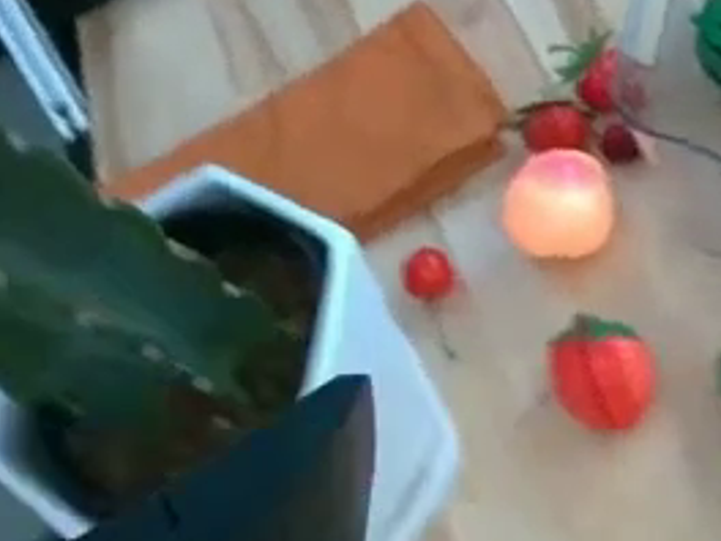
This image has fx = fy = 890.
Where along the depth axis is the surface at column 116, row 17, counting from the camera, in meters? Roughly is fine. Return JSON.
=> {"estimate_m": 0.67}
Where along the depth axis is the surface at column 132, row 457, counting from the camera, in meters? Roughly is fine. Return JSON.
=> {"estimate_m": 0.32}
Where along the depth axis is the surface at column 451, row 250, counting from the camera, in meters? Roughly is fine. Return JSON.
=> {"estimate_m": 0.45}
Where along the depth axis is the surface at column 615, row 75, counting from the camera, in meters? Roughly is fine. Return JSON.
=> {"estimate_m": 0.44}
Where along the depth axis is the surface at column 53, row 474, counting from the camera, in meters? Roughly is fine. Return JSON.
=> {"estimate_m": 0.32}
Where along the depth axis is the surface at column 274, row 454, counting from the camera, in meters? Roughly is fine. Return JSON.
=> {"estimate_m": 0.09}
